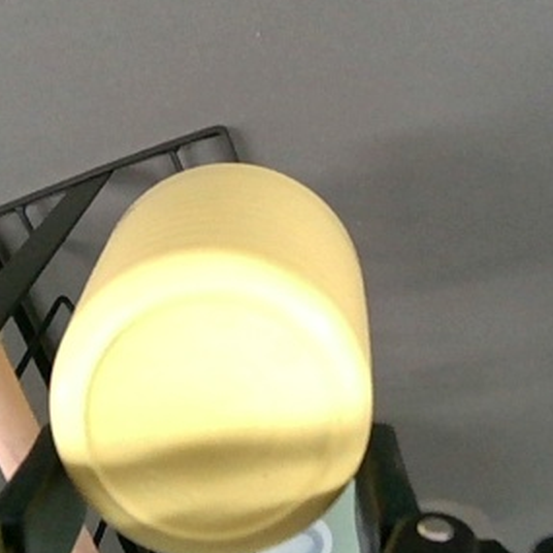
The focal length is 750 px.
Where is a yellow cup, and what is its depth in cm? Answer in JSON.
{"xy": [210, 412], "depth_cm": 13.6}
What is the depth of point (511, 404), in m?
0.398
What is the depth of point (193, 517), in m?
0.140
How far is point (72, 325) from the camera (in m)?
0.138
